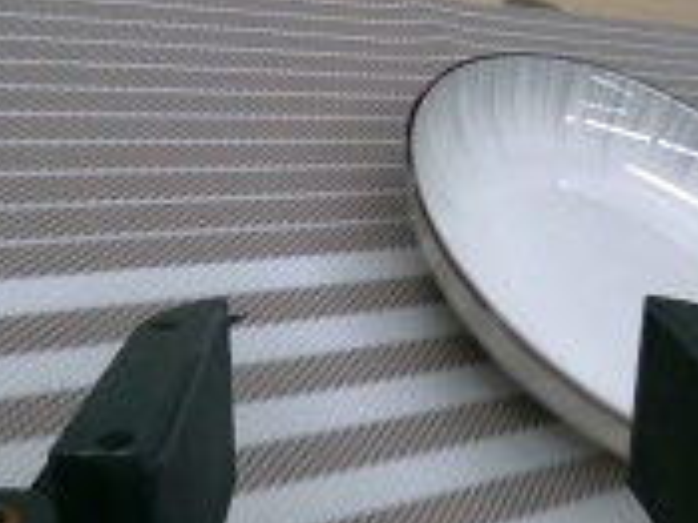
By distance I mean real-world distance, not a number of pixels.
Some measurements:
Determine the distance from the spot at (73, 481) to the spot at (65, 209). 17.3 centimetres
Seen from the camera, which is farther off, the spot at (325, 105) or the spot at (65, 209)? The spot at (325, 105)
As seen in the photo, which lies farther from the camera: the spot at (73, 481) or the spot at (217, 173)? The spot at (217, 173)
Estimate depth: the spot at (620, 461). 23.4 centimetres
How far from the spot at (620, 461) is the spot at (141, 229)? 14.5 centimetres
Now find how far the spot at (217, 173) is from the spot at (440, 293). 7.6 centimetres
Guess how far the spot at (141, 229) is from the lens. 23.5 centimetres
